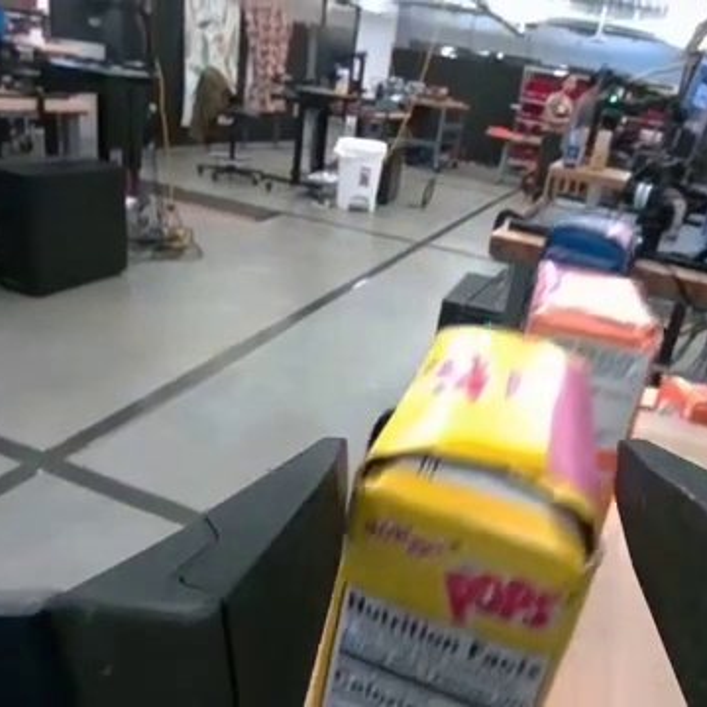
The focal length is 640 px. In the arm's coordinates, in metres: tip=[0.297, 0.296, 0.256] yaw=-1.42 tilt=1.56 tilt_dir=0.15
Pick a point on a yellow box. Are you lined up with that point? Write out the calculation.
Yellow box: pixel (478, 521)
Where the gripper would land if lowered straight down: (490, 470)
Offset right in the picture ≈ -0.004 m
Offset up in the picture ≈ -0.022 m
Picture right, in the arm's axes = (cos(yaw), sin(yaw)) = (cos(-1.42), sin(-1.42)) = (0.150, -0.989)
Picture up, in the arm's axes = (-sin(yaw), cos(yaw)) = (0.989, 0.150)
Move = offset right · picture right + offset up · picture up = -0.004 · (0.150, -0.989) + (-0.022) · (0.989, 0.150) = (-0.022, 0.001) m
New position = tip + move = (0.297, 0.296) + (-0.022, 0.001) = (0.275, 0.297) m
Length of the move = √((-0.022)² + 0.001²) = 0.022 m
Lined up (within 0.02 m)? 0.022 ≥ 0.02, so no
